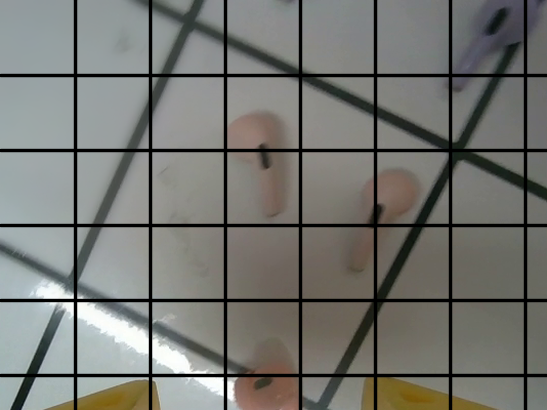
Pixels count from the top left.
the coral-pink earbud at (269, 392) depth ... 13 cm
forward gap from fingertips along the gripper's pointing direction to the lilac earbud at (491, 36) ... 7 cm
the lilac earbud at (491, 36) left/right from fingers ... right by 7 cm
